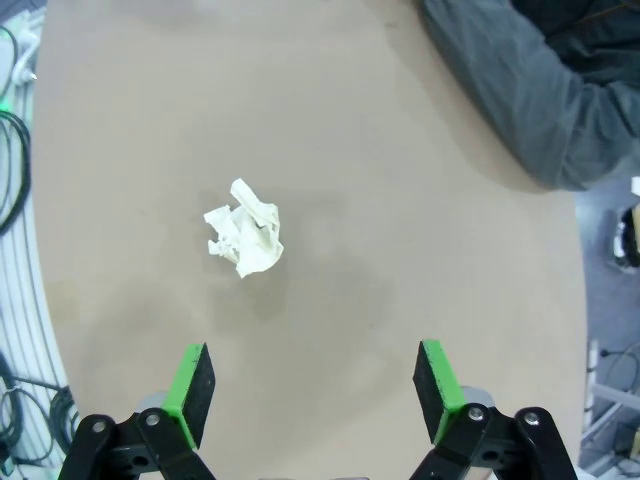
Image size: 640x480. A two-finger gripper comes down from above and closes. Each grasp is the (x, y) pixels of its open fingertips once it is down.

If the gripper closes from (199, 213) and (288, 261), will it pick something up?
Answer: Yes

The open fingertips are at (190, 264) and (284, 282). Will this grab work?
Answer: No

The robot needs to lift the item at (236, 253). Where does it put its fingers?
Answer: [[215, 200], [280, 267]]

